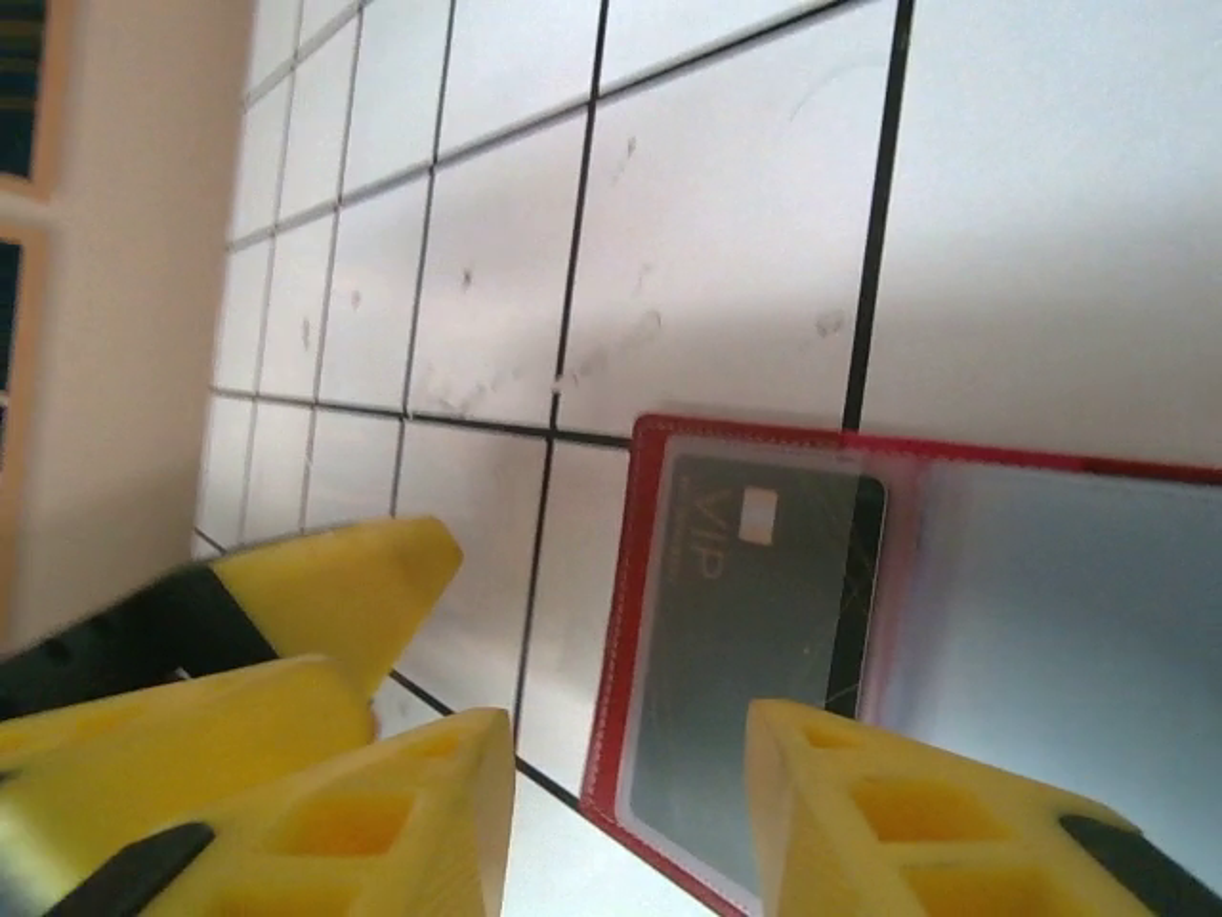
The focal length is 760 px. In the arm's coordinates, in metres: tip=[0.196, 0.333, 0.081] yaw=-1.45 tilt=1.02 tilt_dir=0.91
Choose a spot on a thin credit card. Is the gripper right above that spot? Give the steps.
Thin credit card: at (766, 543)
Going straight down, the gripper lands at: (904, 695)
Offset right in the image ≈ -0.028 m
Offset up in the image ≈ 0.030 m
Image right, in the arm's axes = (cos(yaw), sin(yaw)) = (cos(-1.45), sin(-1.45)) = (0.121, -0.993)
Image up, in the arm's axes = (-sin(yaw), cos(yaw)) = (0.993, 0.121)
Move = offset right × image right + offset up × image up = -0.028 × (0.121, -0.993) + 0.030 × (0.993, 0.121) = (0.026, 0.031) m
New position = tip + move = (0.196, 0.333) + (0.026, 0.031) = (0.222, 0.364) m
Length of the move = √(0.026² + 0.031²) = 0.040 m
Lined up (within 0.02 m)? 0.040 ≥ 0.02, so no
